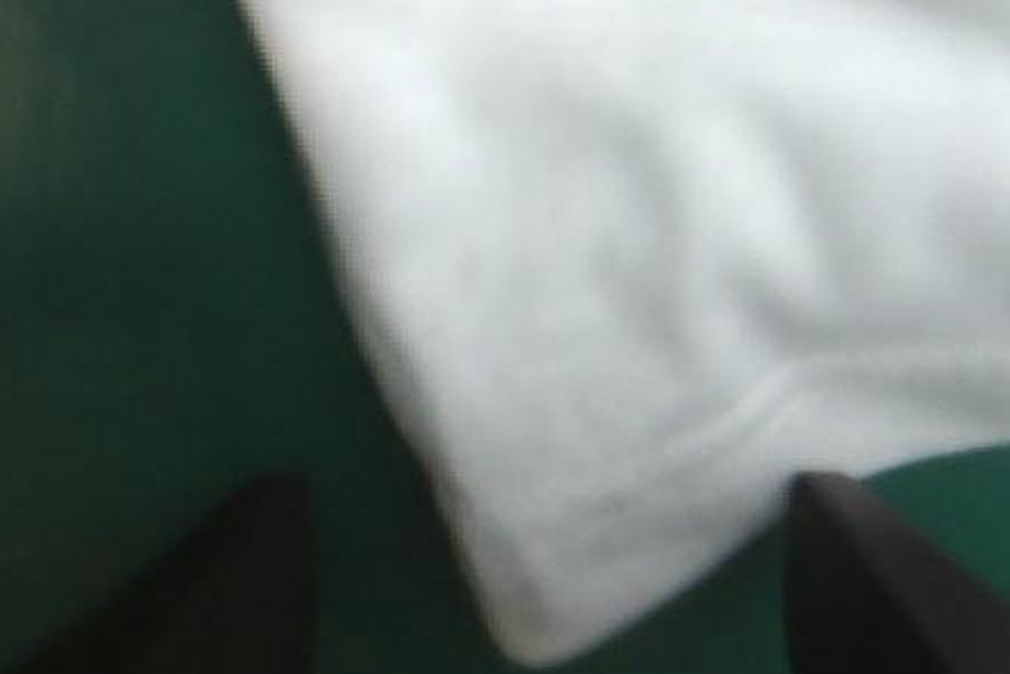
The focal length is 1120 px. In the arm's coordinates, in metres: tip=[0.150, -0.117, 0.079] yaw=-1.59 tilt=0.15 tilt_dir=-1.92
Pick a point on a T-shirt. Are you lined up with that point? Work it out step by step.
T-shirt: at (738, 103)
Going straight down, the gripper lands at: (559, 537)
Offset right in the image: about 0.018 m
Offset up in the image: about 0.047 m
Image right, in the arm's axes = (cos(yaw), sin(yaw)) = (cos(-1.59), sin(-1.59)) = (-0.019, -1.000)
Image up, in the arm's axes = (-sin(yaw), cos(yaw)) = (1.000, -0.019)
Move = offset right * image right + offset up * image up = 0.018 * (-0.019, -1.000) + 0.047 * (1.000, -0.019) = (0.047, -0.019) m
New position = tip + move = (0.150, -0.117) + (0.047, -0.019) = (0.197, -0.136) m
Distance to move = sqrt(0.047^2 + (-0.019)^2) = 0.051 m
Lined up (within 0.02 m)? 0.051 >= 0.02, so no
